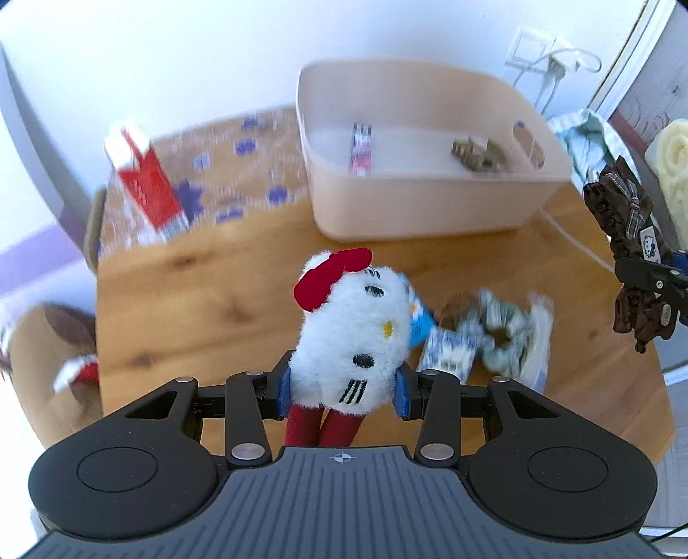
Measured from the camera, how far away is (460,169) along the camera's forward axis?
321 mm

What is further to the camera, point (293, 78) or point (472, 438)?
point (293, 78)

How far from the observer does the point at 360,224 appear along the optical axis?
24.7cm

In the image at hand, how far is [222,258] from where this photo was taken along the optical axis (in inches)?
10.77

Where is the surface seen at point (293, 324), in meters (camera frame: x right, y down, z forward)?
(-0.048, 0.036, 0.258)

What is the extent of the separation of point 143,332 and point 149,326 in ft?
0.033

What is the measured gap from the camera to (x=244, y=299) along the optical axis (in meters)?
0.260

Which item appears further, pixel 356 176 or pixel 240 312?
pixel 240 312

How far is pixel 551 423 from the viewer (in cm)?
5.2

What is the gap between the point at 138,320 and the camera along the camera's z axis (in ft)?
0.734

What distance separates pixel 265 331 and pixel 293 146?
0.264 metres

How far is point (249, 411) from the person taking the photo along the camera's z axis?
7.1 cm

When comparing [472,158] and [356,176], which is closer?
[356,176]

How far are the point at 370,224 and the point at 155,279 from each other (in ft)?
0.803

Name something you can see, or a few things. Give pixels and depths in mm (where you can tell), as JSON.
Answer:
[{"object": "wooden table", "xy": [206, 301], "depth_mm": 251}, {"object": "green scrunchie", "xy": [501, 339]}, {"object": "clear bag", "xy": [539, 344]}, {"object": "white plush toy", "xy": [353, 331]}, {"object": "blue tissue pack", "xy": [449, 359]}]

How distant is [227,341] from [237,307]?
0.036 metres

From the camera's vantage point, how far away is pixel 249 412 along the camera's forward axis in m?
0.071

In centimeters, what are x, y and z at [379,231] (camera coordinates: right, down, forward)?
(3.7, -5.7, 26.3)
